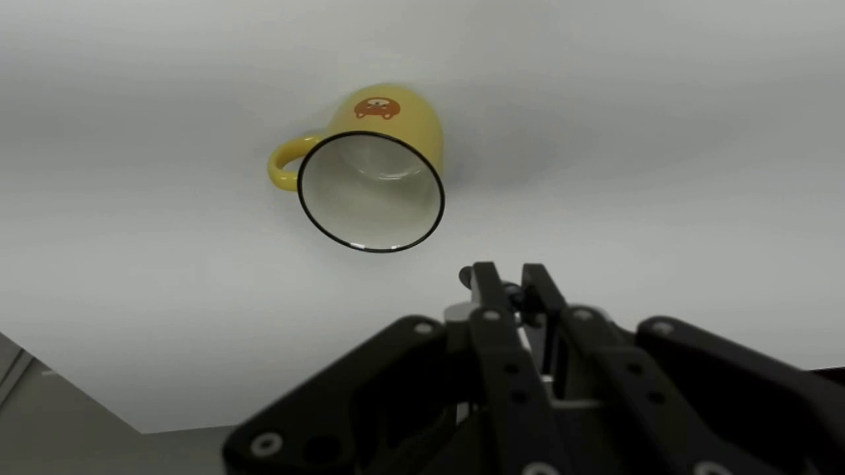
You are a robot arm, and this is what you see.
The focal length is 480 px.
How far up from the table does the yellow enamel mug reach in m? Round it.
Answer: 0.09 m
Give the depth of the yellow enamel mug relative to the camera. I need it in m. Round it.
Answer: 0.38 m
